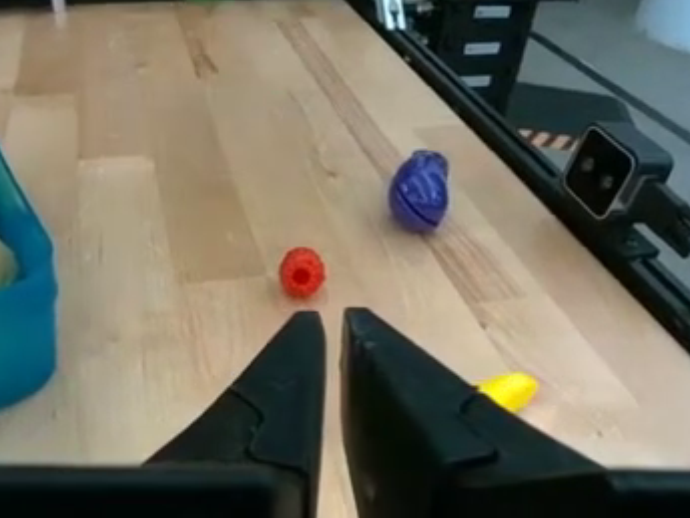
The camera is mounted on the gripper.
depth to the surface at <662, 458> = 27cm.
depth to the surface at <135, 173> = 39cm.
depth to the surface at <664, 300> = 35cm.
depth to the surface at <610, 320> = 34cm.
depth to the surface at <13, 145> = 40cm.
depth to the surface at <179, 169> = 40cm.
